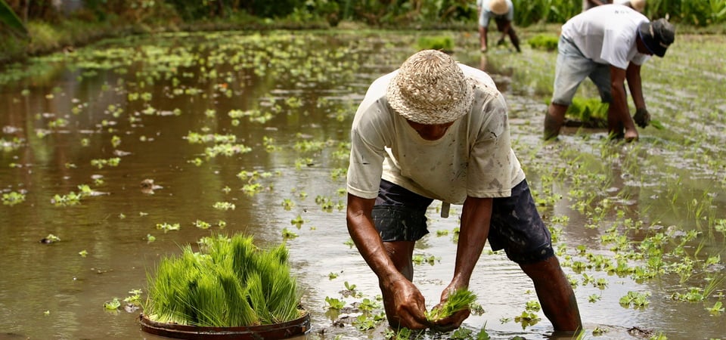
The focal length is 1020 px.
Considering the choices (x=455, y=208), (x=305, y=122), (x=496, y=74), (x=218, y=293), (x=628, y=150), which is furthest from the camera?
(x=496, y=74)

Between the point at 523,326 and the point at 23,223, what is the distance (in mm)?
3790

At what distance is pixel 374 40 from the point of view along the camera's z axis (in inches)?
1097

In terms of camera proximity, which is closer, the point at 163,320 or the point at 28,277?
the point at 163,320

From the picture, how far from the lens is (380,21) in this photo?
34.6 metres

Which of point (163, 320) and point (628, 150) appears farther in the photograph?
point (628, 150)

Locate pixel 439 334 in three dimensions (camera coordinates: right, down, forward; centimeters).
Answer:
(37, 78, 484)

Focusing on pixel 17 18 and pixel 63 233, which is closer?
pixel 63 233

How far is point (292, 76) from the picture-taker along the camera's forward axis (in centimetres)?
1753

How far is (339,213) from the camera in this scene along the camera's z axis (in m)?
7.41

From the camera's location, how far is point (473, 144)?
4.27 metres

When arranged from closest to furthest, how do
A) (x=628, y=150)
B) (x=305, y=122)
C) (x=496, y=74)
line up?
1. (x=628, y=150)
2. (x=305, y=122)
3. (x=496, y=74)

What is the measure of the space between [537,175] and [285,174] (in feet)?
7.09

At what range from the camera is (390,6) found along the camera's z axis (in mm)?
34750

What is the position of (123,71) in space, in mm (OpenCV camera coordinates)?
(-4305, -1775, 18297)

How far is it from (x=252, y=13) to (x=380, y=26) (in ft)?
17.6

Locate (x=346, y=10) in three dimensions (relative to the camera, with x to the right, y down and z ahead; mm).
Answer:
(-562, -5528, 35156)

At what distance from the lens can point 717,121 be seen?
37.3 feet

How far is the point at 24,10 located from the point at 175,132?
38.6ft

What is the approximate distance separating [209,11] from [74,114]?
2386cm

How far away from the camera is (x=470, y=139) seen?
4250 millimetres

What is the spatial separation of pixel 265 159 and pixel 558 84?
9.48 feet

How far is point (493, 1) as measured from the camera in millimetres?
20297
